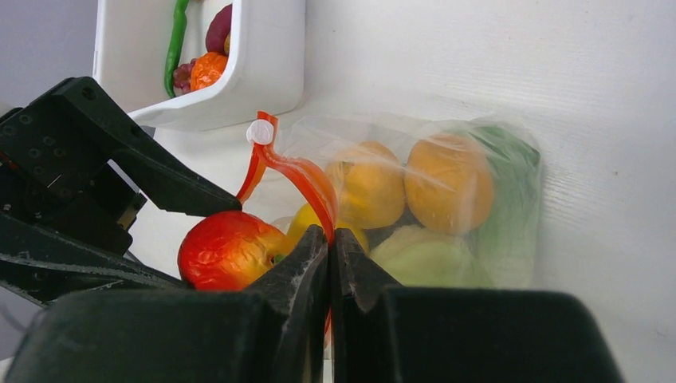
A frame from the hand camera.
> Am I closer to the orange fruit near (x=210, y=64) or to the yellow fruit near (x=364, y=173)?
The yellow fruit
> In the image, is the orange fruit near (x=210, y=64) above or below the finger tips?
Above
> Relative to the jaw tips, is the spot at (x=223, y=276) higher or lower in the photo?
Lower
